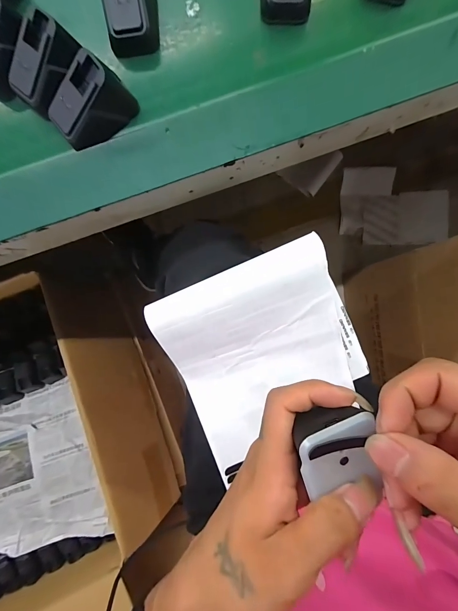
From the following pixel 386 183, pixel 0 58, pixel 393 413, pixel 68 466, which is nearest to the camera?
pixel 393 413

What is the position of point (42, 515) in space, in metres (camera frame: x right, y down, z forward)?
(-0.381, 0.428, 0.584)

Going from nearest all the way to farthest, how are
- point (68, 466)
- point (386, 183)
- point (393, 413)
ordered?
point (393, 413) → point (68, 466) → point (386, 183)

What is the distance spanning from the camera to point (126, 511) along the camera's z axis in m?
0.551

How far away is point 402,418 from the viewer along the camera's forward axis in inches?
5.31

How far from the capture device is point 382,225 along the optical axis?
0.954 meters

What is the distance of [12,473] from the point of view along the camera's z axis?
58.9cm

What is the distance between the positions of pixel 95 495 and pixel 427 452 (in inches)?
26.61

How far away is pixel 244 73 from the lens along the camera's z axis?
0.835ft

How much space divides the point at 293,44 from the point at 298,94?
4.3 centimetres

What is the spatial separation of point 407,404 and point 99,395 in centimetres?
59.1

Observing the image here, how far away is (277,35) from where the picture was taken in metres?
0.254

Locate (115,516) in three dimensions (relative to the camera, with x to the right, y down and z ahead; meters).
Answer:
(-0.211, 0.392, 0.533)

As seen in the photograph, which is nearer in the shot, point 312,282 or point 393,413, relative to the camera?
point 393,413

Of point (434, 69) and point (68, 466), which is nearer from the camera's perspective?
point (434, 69)

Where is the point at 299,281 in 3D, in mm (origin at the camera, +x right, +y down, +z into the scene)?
(64, -21, 259)

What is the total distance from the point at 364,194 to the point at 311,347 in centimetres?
85.6

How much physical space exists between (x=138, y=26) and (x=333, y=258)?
2.866 ft

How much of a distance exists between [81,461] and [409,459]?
0.663 metres

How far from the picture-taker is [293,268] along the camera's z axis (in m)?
0.255

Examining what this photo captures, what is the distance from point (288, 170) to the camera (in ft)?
3.258

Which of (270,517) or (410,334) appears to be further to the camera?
(410,334)

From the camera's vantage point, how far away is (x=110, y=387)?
2.043ft
